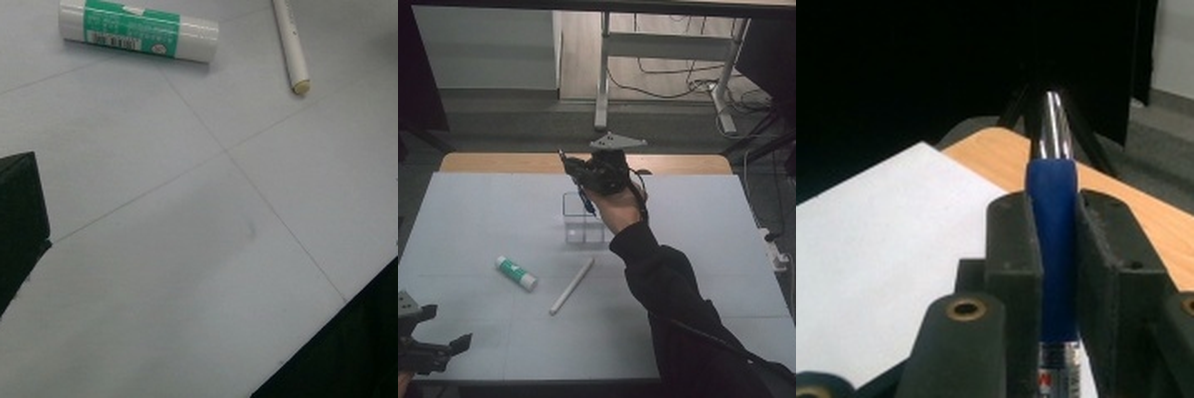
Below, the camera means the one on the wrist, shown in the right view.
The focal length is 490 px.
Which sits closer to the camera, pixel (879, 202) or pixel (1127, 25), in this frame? Pixel (879, 202)
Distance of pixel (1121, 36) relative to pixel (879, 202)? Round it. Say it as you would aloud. One hundred centimetres
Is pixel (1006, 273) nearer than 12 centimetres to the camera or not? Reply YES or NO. YES
